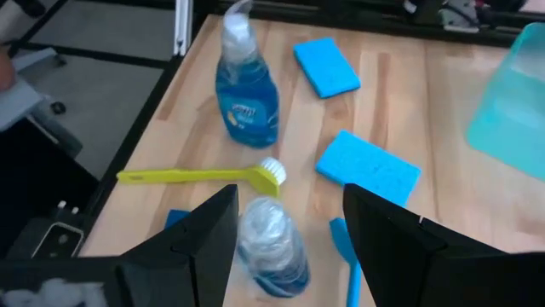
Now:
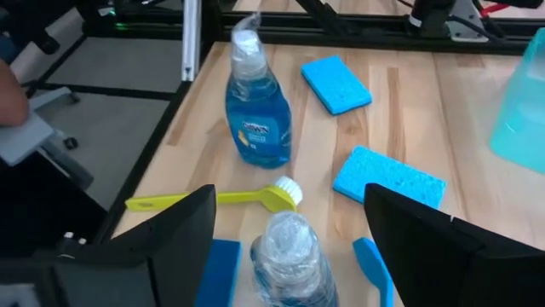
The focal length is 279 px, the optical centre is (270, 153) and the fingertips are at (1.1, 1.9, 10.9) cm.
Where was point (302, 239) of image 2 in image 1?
[276, 222]
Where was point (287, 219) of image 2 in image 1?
[264, 204]
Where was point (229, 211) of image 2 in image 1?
[215, 187]
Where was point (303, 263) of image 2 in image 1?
[277, 243]
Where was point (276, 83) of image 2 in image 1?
[265, 68]
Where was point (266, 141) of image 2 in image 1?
[254, 123]
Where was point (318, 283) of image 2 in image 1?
[290, 259]
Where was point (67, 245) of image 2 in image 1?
[60, 215]
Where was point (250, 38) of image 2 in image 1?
[241, 23]
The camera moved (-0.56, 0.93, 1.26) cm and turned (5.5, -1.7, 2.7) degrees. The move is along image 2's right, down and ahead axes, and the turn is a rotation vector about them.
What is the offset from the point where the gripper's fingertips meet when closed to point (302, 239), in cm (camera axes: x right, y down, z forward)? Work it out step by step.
In image 1: (276, 222)
Lens distortion: small, but the parallax is too slight for a reliable depth
Depth ~ 12.7 cm
Right of the camera = (x - centre x) * depth / focal length = (302 - 270) * 12.7 / 279 = 1.5 cm
Down from the camera = (y - centre y) * depth / focal length = (239 - 153) * 12.7 / 279 = 3.9 cm
From the fingertips = (right, down, depth) - fingertips = (1.5, 3.9, 12.7) - (1.1, 1.9, 10.9) = (0.4, 2.0, 1.8) cm
Would the fingertips close on that exact spot? no
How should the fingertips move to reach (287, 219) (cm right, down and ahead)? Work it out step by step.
In image 1: (264, 204)
Lens distortion: small
Without the rotation = (264, 204) rotated by (-5.5, 1.7, -2.7) degrees = (275, 232)
Disparity in y = 232 - 219 = 13 px
Pixels from centre = 232 - 153 = 79 px
Depth = (focal length * move down - pixels from centre * move ahead) / disparity = (279 * 0.93 - 79 * 1.26) / 13 = (259.47 - 99.54) / 13 = 159.93 / 13 = 12.3 cm
Right of the camera = (x - centre x) * depth / focal length = (287 - 270) * 12.3 / 279 = 0.7 cm
Down from the camera = (y - centre y) * depth / focal length = (219 - 153) * 12.3 / 279 = 2.9 cm
From the fingertips = (right, down, depth) - fingertips = (0.7, 2.9, 12.3) - (1.1, 1.9, 10.9) = (-0.4, 1.0, 1.4) cm
Would the fingertips close on that exact spot? maybe
